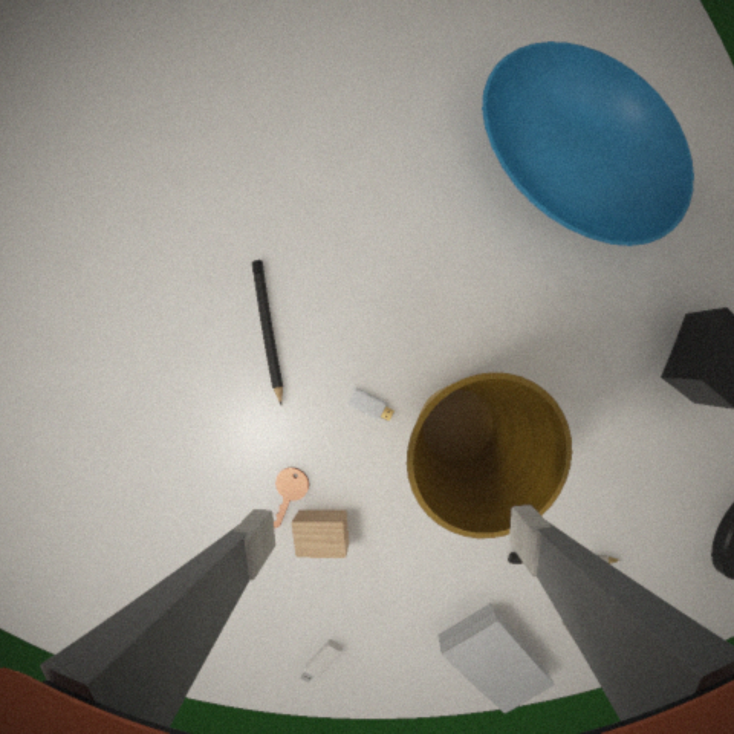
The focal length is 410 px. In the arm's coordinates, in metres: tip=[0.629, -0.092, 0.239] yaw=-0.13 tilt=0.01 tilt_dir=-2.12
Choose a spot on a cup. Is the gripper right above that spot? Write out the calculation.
Cup: at (488, 453)
Going straight down, the gripper lands at: (392, 447)
Error right in the image ≈ 0.065 m
Error up in the image ≈ -0.003 m
Image right, in the arm's axes = (cos(yaw), sin(yaw)) = (cos(-0.13), sin(-0.13)) = (0.992, -0.130)
Image up, in the arm's axes = (-sin(yaw), cos(yaw)) = (0.130, 0.992)
Move = error right × image right + error up × image up = 0.065 × (0.992, -0.130) + (-0.003) × (0.130, 0.992) = (0.064, -0.011) m
Goal = tip + move = (0.629, -0.092) + (0.064, -0.011) = (0.693, -0.103) m
Length of the move = √(0.064² + (-0.011)²) = 0.065 m
Lined up (within 0.02 m)? 0.065 ≥ 0.02, so no
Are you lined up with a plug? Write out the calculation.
Plug: at (370, 404)
Going straight down, the gripper lands at: (392, 447)
Error right in the image ≈ -0.014 m
Error up in the image ≈ 0.031 m
Image right, in the arm's axes = (cos(yaw), sin(yaw)) = (cos(-0.13), sin(-0.13)) = (0.992, -0.130)
Image up, in the arm's axes = (-sin(yaw), cos(yaw)) = (0.130, 0.992)
Move = error right × image right + error up × image up = -0.014 × (0.992, -0.130) + 0.031 × (0.130, 0.992) = (-0.010, 0.033) m
Goal = tip + move = (0.629, -0.092) + (-0.010, 0.033) = (0.619, -0.059) m
Length of the move = √((-0.010)² + 0.033²) = 0.034 m
Lined up (within 0.02 m)? 0.034 ≥ 0.02, so no
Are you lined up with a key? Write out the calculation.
Key: at (289, 490)
Going straight down, the gripper lands at: (392, 447)
Error right in the image ≈ -0.074 m
Error up in the image ≈ -0.031 m
Image right, in the arm's axes = (cos(yaw), sin(yaw)) = (cos(-0.13), sin(-0.13)) = (0.992, -0.130)
Image up, in the arm's axes = (-sin(yaw), cos(yaw)) = (0.130, 0.992)
Move = error right × image right + error up × image up = -0.074 × (0.992, -0.130) + (-0.031) × (0.130, 0.992) = (-0.077, -0.021) m
Goal = tip + move = (0.629, -0.092) + (-0.077, -0.021) = (0.552, -0.113) m
Length of the move = √((-0.077)² + (-0.021)²) = 0.080 m
Lined up (within 0.02 m)? 0.080 ≥ 0.02, so no
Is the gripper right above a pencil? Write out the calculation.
Pencil: at (268, 329)
Going straight down, the gripper lands at: (392, 447)
Error right in the image ≈ -0.084 m
Error up in the image ≈ 0.084 m
Image right, in the arm's axes = (cos(yaw), sin(yaw)) = (cos(-0.13), sin(-0.13)) = (0.992, -0.130)
Image up, in the arm's axes = (-sin(yaw), cos(yaw)) = (0.130, 0.992)
Move = error right × image right + error up × image up = -0.084 × (0.992, -0.130) + 0.084 × (0.130, 0.992) = (-0.072, 0.094) m
Goal = tip + move = (0.629, -0.092) + (-0.072, 0.094) = (0.557, 0.002) m
Length of the move = √((-0.072)² + 0.094²) = 0.118 m
Lined up (within 0.02 m)? 0.118 ≥ 0.02, so no
